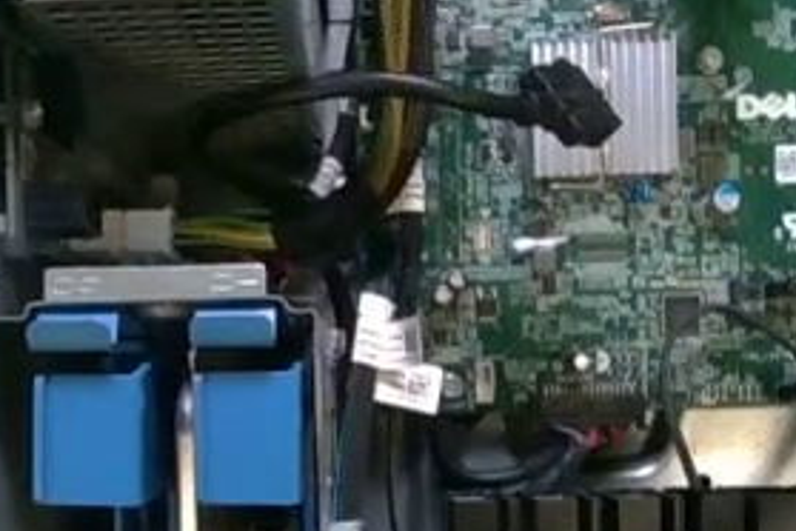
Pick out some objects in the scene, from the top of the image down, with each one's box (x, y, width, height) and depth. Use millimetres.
1. silver heat sink: [531, 29, 148, 154]; 343 mm
2. black power connector: [519, 60, 103, 88]; 281 mm

